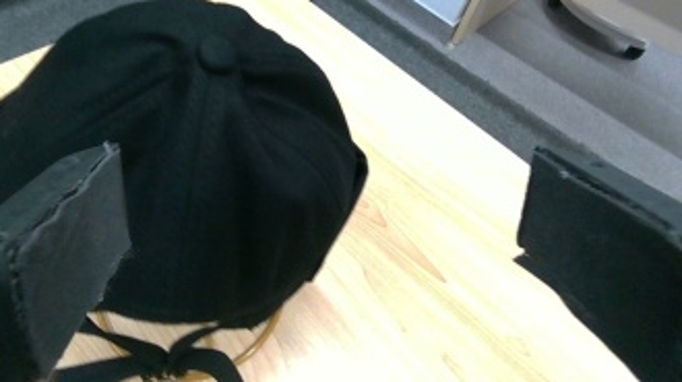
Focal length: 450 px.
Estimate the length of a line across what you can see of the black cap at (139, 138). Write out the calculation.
True size ≈ 15.8 cm
Edges: (34, 73), (325, 254)
Apparent size = √((325 − 34)² + (254 − 73)²) = 343 px
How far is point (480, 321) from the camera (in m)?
0.39
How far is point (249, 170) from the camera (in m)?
0.18
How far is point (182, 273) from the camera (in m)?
0.17
